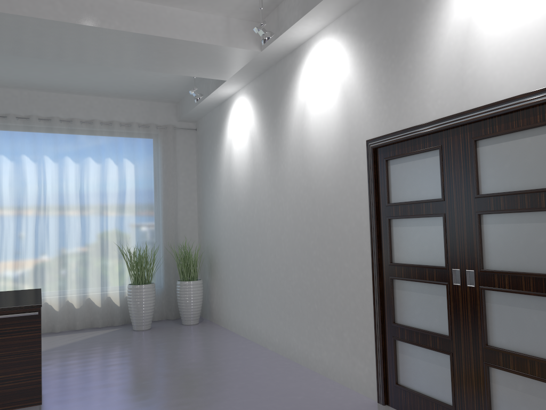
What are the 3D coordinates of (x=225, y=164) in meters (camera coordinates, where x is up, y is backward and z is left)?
(0.57, -6.68, 0.67)

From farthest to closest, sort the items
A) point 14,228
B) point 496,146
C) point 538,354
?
point 14,228, point 496,146, point 538,354

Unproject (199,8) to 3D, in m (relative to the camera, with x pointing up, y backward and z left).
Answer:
(1.88, -4.51, 0.70)

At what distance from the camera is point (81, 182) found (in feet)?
23.0

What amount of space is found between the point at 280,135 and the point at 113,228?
3.40 m

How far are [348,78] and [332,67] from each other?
0.29 meters

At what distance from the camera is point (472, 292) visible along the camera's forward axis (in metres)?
2.90

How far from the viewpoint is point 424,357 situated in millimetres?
3291

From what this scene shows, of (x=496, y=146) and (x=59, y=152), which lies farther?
(x=59, y=152)

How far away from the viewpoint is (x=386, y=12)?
3.57 m

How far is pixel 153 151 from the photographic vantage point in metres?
7.50

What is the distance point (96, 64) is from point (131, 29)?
39.1 inches

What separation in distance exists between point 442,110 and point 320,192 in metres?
1.57

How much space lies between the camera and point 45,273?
6.78 metres

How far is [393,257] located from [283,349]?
209 cm

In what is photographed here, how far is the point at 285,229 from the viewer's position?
16.6 feet

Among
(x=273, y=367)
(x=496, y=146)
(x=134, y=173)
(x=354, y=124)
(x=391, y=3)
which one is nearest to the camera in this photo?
(x=496, y=146)

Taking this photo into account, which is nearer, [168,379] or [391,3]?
[391,3]

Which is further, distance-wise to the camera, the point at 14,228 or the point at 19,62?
the point at 14,228

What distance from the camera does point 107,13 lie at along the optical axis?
4.21m

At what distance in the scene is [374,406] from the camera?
142 inches

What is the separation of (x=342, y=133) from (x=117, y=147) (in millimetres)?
4355

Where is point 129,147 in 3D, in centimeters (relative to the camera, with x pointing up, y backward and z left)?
(90, -738, 224)
